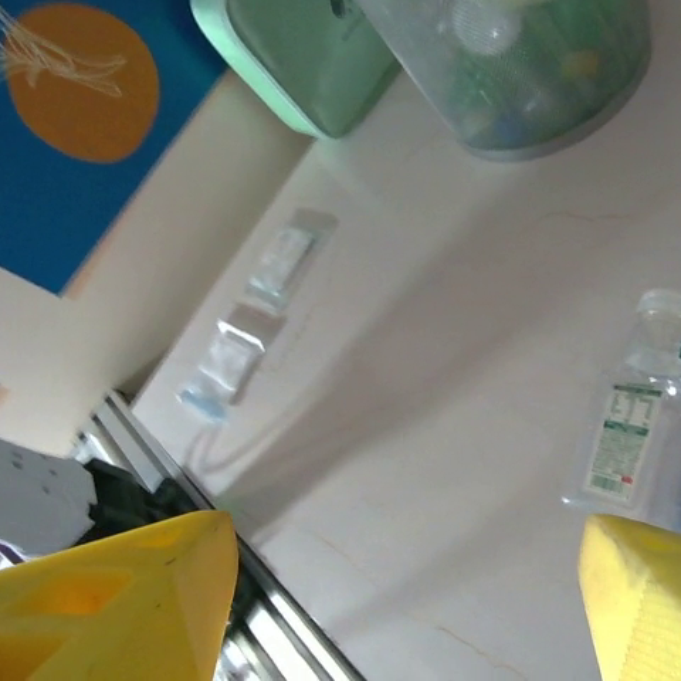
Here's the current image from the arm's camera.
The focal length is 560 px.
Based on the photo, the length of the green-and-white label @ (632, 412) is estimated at 7.0 cm.
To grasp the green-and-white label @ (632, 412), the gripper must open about 2.9 cm.
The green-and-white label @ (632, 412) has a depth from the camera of 33.7 cm.
